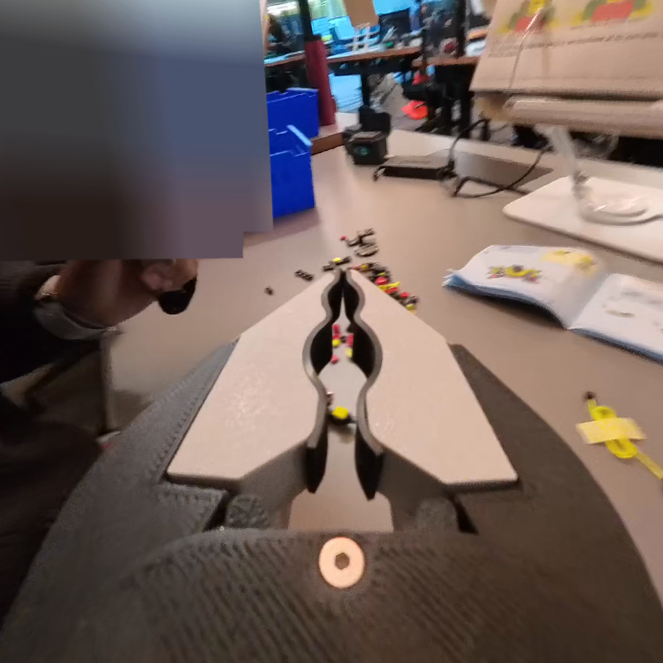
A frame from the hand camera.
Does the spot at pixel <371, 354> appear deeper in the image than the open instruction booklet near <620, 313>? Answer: no
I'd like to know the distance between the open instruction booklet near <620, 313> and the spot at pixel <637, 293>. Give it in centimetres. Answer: About 4.0 cm apart.
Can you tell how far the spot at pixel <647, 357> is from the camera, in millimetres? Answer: Close to 284 mm.
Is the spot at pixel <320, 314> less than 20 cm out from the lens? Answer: yes
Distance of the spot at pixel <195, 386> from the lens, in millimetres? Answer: The camera is 84 mm from the spot at pixel <195, 386>.
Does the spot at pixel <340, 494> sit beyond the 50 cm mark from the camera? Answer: no
